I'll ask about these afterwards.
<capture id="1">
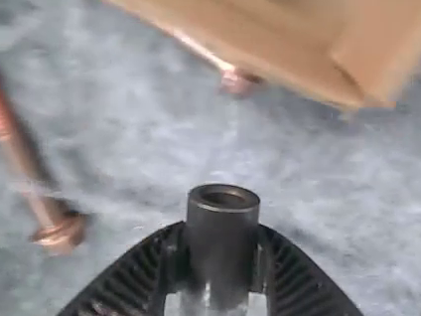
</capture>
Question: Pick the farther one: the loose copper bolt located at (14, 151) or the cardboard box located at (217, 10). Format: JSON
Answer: {"value": "loose copper bolt"}

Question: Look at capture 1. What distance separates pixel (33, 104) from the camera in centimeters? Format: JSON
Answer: {"value_cm": 16.7}

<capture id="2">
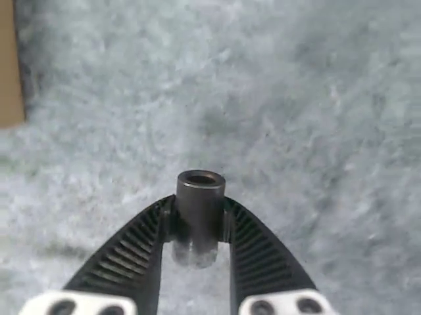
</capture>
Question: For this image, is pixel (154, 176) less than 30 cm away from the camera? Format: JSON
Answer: {"value": true}

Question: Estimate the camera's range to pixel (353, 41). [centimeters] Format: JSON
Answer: {"value_cm": 12.2}

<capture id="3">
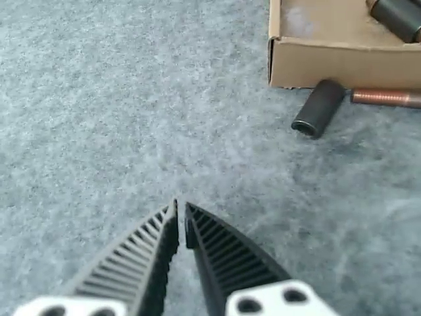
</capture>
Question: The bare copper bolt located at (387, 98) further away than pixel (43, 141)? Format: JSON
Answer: {"value": false}

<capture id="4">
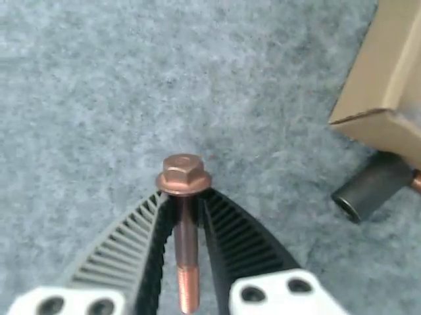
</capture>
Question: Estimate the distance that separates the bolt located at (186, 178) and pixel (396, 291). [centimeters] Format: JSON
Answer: {"value_cm": 15.0}

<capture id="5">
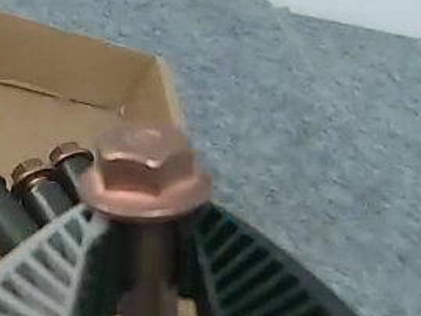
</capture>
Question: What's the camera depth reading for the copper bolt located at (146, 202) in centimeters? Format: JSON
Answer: {"value_cm": 11.1}

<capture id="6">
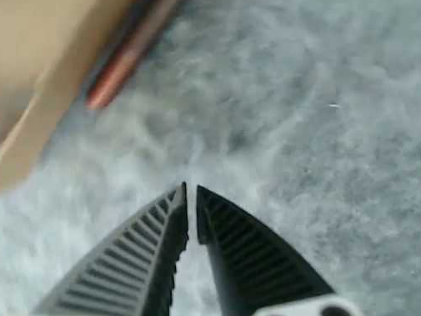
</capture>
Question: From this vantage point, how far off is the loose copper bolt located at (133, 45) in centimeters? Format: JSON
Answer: {"value_cm": 14.1}

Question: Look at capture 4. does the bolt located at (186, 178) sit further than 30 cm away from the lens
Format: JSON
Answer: {"value": false}

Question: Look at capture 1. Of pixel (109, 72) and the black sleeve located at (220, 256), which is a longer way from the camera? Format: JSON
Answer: {"value": "pixel (109, 72)"}

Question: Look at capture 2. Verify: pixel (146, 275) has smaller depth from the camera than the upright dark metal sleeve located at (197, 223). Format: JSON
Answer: {"value": true}

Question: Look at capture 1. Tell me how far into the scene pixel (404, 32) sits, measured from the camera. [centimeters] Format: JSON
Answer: {"value_cm": 11.5}

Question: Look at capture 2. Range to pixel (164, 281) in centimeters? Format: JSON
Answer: {"value_cm": 15.6}

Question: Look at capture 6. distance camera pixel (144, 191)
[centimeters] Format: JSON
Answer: {"value_cm": 16.8}

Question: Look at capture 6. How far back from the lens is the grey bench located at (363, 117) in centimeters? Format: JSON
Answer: {"value_cm": 14.1}

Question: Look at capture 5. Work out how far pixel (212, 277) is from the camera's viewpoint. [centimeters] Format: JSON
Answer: {"value_cm": 10.3}

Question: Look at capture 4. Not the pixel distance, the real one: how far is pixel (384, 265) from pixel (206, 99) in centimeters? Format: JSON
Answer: {"value_cm": 14.0}

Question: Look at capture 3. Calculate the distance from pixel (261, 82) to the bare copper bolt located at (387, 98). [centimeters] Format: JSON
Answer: {"value_cm": 7.5}

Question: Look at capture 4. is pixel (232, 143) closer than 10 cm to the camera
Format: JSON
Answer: {"value": false}

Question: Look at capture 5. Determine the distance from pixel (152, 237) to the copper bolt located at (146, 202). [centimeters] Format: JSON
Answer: {"value_cm": 0.6}

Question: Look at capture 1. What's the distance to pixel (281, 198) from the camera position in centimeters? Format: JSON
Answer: {"value_cm": 17.1}

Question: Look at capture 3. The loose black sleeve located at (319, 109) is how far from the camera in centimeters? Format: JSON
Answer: {"value_cm": 16.8}

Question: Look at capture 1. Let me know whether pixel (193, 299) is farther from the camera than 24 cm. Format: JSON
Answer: {"value": false}

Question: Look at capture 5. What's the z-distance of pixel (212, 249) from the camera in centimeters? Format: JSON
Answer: {"value_cm": 10.9}

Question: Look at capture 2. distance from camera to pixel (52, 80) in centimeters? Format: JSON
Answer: {"value_cm": 13.4}

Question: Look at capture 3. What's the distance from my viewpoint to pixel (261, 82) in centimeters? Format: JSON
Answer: {"value_cm": 19.9}

